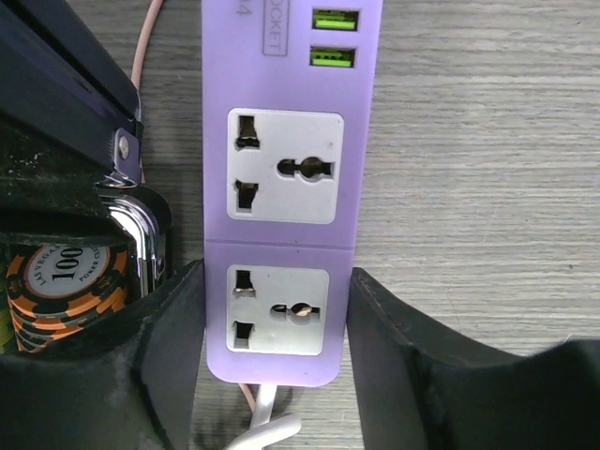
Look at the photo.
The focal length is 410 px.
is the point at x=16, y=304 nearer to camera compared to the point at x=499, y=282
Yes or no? yes
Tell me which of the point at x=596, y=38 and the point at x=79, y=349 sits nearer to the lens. The point at x=79, y=349, it seems.
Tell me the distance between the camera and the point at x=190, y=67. 14.0 centimetres.
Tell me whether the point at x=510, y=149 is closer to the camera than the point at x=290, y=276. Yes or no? no
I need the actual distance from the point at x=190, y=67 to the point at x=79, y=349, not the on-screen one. approx 10.5 centimetres
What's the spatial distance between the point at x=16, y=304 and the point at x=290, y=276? The distance is about 8.7 centimetres.
